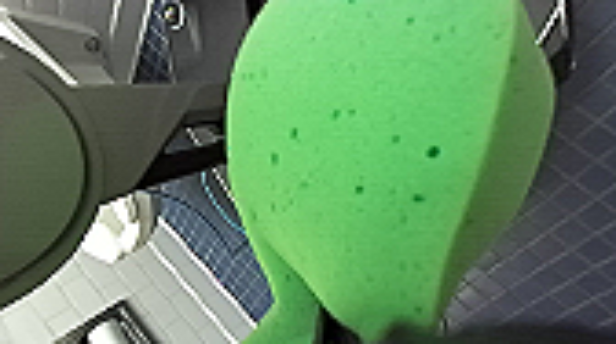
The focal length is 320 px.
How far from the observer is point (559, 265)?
0.665 m

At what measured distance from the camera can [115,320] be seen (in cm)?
102.3

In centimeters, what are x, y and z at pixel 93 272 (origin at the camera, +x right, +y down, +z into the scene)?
(-68.4, 32.6, 105.9)

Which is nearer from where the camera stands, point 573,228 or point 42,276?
point 42,276

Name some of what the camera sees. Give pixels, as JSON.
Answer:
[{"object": "sponge", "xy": [386, 155]}]

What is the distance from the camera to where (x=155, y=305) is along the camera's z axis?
42.77 inches

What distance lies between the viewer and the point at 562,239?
25.49 inches

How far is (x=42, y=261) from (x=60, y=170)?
0.144ft

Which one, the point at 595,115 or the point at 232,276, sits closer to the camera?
the point at 595,115

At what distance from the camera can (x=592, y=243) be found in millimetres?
626

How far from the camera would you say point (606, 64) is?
21.21 inches

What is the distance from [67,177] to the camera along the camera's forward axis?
15.4 centimetres

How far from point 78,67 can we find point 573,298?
4.505ft

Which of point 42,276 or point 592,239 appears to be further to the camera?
point 592,239

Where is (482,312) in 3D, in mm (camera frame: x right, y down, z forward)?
(445, 337, 774)

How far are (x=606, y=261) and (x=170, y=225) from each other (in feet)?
4.251

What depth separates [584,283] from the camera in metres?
0.652

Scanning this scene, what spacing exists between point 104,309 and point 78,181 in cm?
109.2
